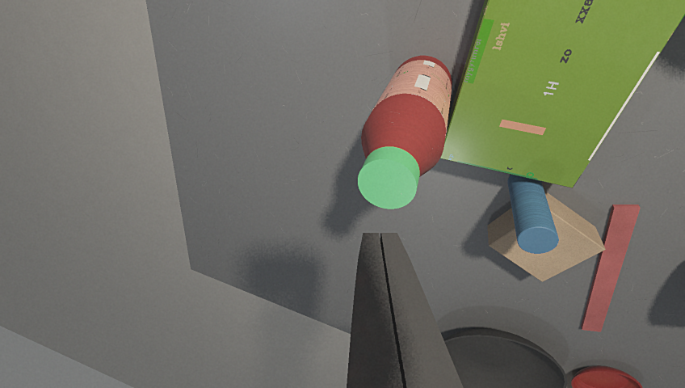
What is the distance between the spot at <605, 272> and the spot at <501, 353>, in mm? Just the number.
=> 194
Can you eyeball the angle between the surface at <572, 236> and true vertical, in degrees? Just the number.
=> 90
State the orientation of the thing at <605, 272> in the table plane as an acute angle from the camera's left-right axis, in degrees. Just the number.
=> 77
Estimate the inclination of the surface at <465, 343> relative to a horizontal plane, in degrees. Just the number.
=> 0
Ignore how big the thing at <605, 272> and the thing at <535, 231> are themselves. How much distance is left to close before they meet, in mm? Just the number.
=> 63
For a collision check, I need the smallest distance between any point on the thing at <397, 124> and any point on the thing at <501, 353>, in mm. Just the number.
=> 275
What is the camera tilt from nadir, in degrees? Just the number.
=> 40
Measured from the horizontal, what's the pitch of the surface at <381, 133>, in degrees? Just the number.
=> 68
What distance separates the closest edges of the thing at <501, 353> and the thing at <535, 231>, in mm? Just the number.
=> 182
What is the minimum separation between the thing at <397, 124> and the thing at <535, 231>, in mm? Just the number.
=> 92
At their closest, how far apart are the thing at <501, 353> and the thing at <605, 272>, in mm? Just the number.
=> 46
